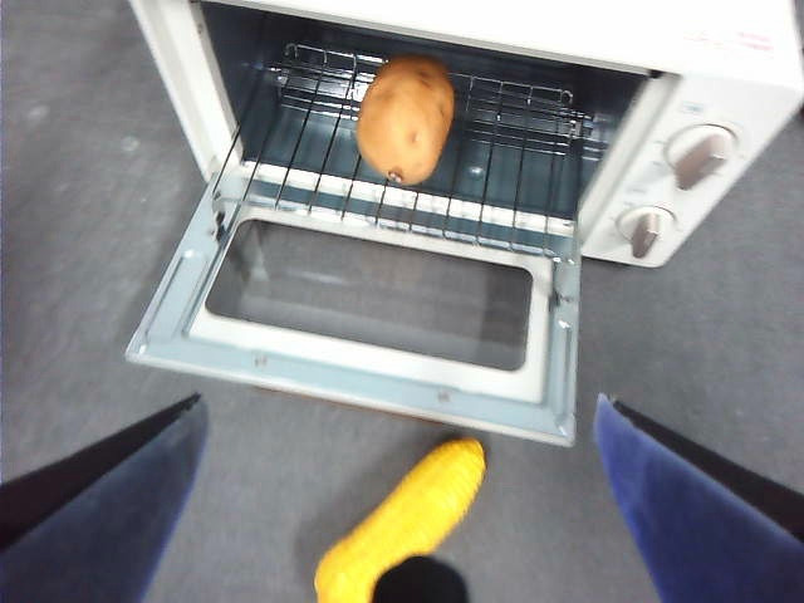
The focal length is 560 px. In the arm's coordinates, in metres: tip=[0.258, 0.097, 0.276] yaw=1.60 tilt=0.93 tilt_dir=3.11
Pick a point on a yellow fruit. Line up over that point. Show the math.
Yellow fruit: at (408, 520)
Where the gripper would land: (378, 549)
Offset right in the picture ≈ 0.016 m
Offset up in the picture ≈ 0.016 m
Picture right, in the arm's axes = (cos(yaw), sin(yaw)) = (cos(1.60), sin(1.60)) = (-0.029, 1.000)
Picture up, in the arm's axes = (-sin(yaw), cos(yaw)) = (-1.000, -0.029)
Move = offset right · picture right + offset up · picture up = 0.016 · (-0.029, 1.000) + 0.016 · (-1.000, -0.029) = (-0.016, 0.016) m
Goal = tip + move = (0.258, 0.097) + (-0.016, 0.016) = (0.242, 0.113) m
Distance to move = √((-0.016)² + 0.016²) = 0.023 m
Lined up before moving (within 0.02 m)? 0.023 ≥ 0.02, so no
